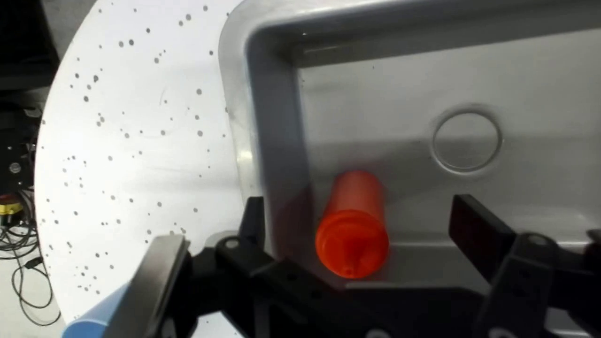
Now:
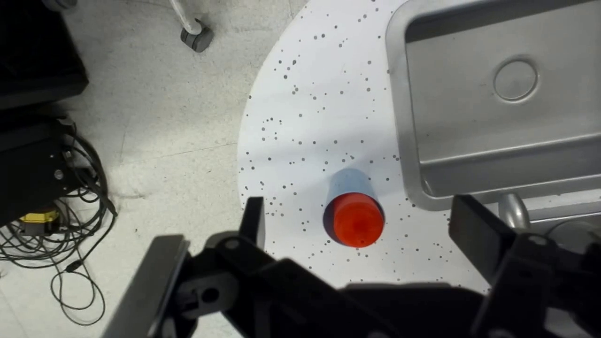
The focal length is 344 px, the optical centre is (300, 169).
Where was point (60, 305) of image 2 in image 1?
[19, 300]
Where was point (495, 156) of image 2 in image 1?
[427, 250]
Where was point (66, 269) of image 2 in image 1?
[26, 265]
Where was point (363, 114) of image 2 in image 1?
[194, 171]
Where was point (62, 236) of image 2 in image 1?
[25, 230]
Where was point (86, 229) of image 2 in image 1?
hidden
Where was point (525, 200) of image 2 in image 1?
out of view
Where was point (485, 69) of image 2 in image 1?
[420, 118]
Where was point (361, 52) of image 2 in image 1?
[187, 73]
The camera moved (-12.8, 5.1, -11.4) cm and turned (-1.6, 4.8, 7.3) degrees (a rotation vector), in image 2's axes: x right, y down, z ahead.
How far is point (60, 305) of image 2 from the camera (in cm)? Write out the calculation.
In image 1: (19, 300)
Lens distortion: small
With the camera's turn undone = (19, 300) rotated by (1.6, -4.8, -7.3) degrees = (-8, 337)
Parallax in x = -8 - 60 = -68 px
Pixels from centre = -8 - 300 = -308 px
Depth = (focal length * move right - pixels from centre * move ahead) / parallax = (344 * (-12.8) - (-308) * (-11.4)) / (-68) = (-4403.2 - 3511.2) / (-68) = -7914.4 / (-68) = 116.4 cm
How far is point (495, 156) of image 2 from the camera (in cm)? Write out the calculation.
In image 1: (427, 250)
Lens distortion: small
With the camera's turn undone = (427, 250) rotated by (1.6, -4.8, -7.3) degrees = (403, 223)
Parallax in x = 403 - 495 = -92 px
Pixels from centre = 403 - 300 = 103 px
Depth = (focal length * move right - pixels from centre * move ahead) / parallax = (344 * (-12.8) - 103 * (-11.4)) / (-92) = (-4403.2 - (-1174.2)) / (-92) = -3229 / (-92) = 35.1 cm
